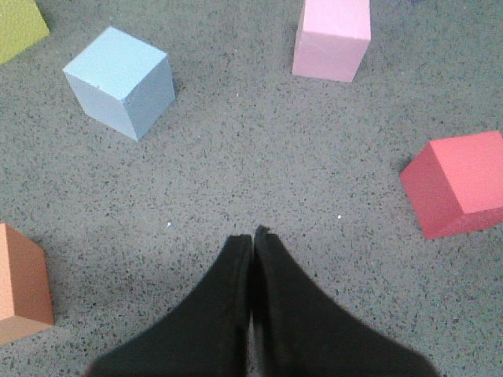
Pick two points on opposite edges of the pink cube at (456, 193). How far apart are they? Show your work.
Actual size ≈ 7.7 cm
Edge pixels: (448, 138), (463, 232)
Apparent size = √((463 - 448)² + (232 - 138)²) = 95 px
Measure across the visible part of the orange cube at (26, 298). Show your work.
Actual size ≈ 6.4 cm
Edge pixels: (26, 238), (26, 334)
Apparent size = 334 - 238 = 96 px
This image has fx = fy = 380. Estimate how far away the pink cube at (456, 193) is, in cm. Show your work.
Depth = focal length · actual size / apparent size = 380 · 7.7 / 95 = 30.8 cm
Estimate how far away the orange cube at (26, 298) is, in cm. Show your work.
Depth = focal length · actual size / apparent size = 380 · 6.4 / 96 = 25.3 cm
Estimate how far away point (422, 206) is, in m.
0.320
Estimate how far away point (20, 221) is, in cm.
30.9
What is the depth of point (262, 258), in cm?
10.3
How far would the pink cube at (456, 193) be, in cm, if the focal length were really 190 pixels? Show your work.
Depth = focal length · actual size / apparent size = 190 · 7.7 / 95 = 15.4 cm
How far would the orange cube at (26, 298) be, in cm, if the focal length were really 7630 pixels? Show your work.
Depth = focal length · actual size / apparent size = 7630 · 6.4 / 96 = 508.7 cm
